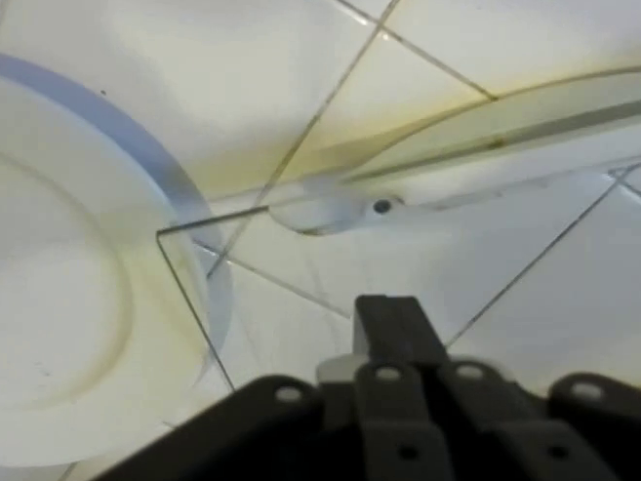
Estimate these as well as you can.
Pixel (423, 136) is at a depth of 0.26 m.
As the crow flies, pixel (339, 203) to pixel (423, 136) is 0.04 m.
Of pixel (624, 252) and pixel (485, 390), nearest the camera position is pixel (485, 390).
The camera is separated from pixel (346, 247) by 0.30 m.
